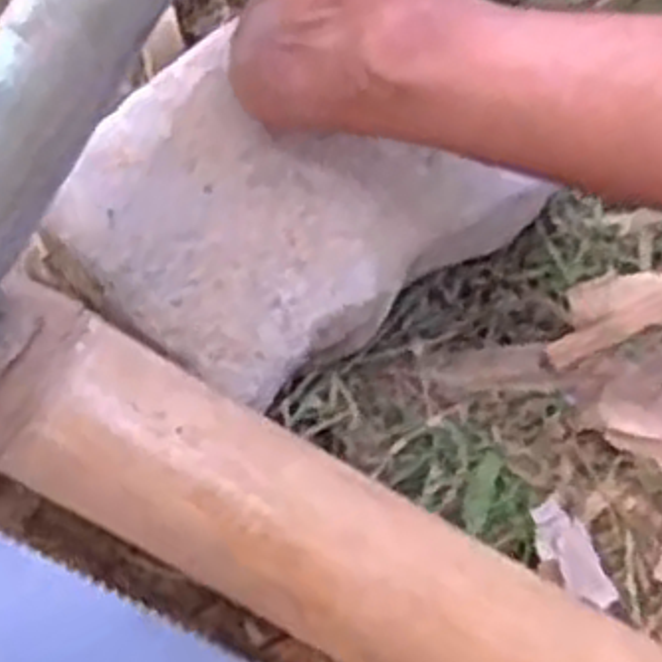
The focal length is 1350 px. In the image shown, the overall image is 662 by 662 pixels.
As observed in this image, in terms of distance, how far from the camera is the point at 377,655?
0.657 meters

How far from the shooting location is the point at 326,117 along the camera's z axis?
676mm

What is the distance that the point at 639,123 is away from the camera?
22.76 inches

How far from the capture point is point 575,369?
2.664 feet

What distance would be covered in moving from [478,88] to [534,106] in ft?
0.101

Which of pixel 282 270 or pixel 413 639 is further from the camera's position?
pixel 282 270

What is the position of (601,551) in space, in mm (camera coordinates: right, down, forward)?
(152, 126, 784)

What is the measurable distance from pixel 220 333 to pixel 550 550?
0.740 feet

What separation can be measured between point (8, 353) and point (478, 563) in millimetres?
250

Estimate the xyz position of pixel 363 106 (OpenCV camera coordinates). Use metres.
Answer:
(0.015, -0.109, 0.664)

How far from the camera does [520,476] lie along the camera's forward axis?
2.565ft

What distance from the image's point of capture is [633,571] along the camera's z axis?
2.561ft

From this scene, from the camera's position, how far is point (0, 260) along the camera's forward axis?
1.923ft

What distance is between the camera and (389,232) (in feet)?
2.403

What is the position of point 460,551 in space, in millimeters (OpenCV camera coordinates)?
(63, 109, 669)

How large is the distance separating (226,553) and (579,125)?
0.828 ft

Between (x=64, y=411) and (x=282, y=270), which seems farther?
(x=282, y=270)

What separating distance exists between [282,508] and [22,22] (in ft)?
0.828

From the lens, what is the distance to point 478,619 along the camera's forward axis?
653 mm

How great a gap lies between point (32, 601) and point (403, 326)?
27.1cm
